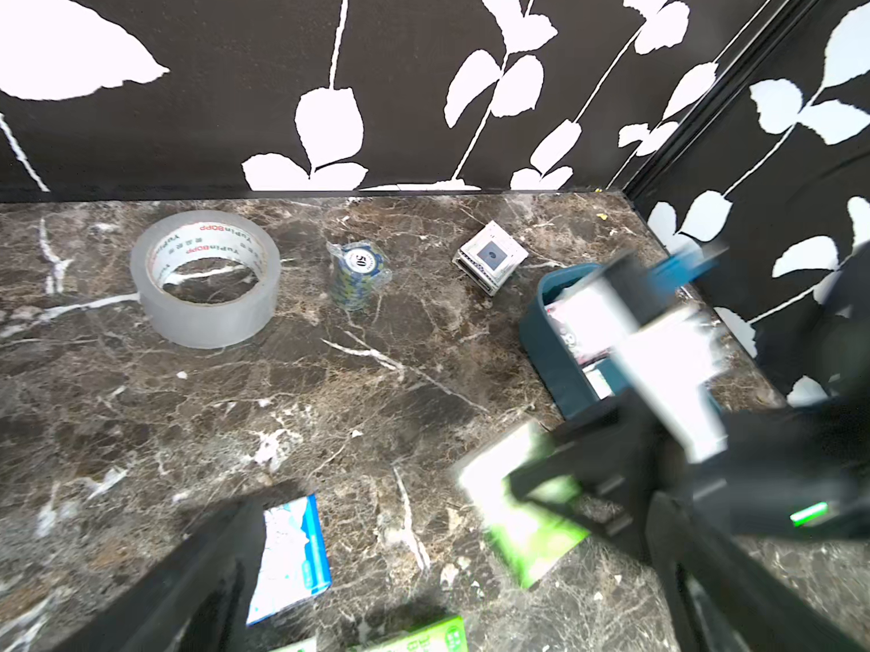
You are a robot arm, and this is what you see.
Operator: Would the gripper still be short of the grey square seen at (x=490, y=253) after advancing 7 inches in the direction it points?
Robot: yes
Operator: For alignment with the grey square seen at (x=490, y=253), would you move the gripper left or right?
Robot: right
